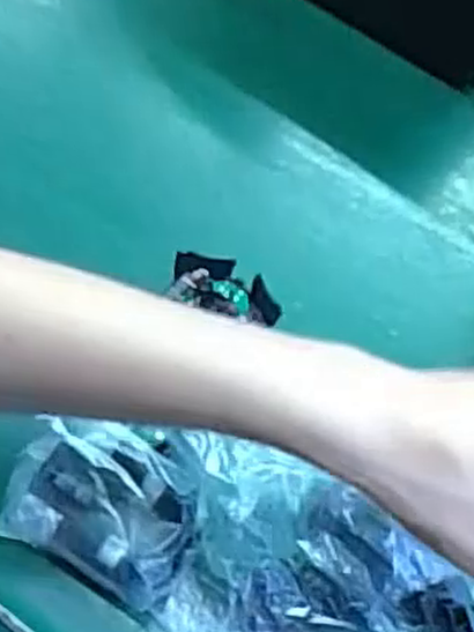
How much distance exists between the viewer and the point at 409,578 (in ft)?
1.180

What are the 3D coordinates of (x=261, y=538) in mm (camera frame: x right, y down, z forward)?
(10, 88, 355)

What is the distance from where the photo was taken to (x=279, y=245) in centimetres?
48.9

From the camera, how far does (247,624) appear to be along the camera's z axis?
1.144ft

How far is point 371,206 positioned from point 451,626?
216 mm

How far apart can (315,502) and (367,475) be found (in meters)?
0.114

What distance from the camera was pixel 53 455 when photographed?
0.362 m

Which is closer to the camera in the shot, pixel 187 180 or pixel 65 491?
pixel 65 491

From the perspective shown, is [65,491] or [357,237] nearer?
[65,491]

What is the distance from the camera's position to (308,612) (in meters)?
0.351

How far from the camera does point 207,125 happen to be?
50.5 cm

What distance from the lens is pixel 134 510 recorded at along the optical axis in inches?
14.04

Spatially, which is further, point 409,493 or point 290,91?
point 290,91

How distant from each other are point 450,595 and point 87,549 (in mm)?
146

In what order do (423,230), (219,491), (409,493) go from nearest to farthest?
(409,493), (219,491), (423,230)

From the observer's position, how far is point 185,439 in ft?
1.195

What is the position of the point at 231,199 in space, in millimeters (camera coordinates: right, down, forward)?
(-3, -59, 489)

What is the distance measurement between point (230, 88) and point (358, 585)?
0.929 feet

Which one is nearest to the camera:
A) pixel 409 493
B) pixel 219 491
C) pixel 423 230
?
pixel 409 493

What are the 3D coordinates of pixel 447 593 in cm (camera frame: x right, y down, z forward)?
(8.4, 11.0, 35.9)

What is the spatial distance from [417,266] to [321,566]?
0.178 m

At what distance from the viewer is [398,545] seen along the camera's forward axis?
1.191 feet
